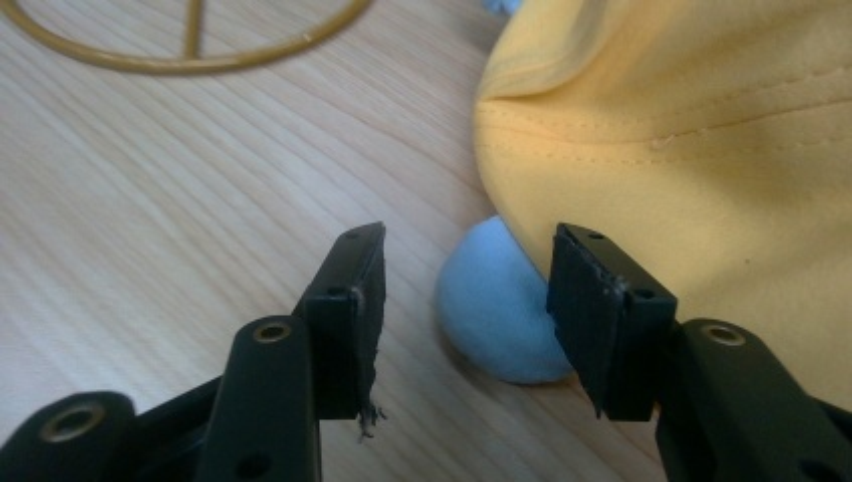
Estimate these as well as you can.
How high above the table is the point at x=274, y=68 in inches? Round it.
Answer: 0 in
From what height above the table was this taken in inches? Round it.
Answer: 5 in
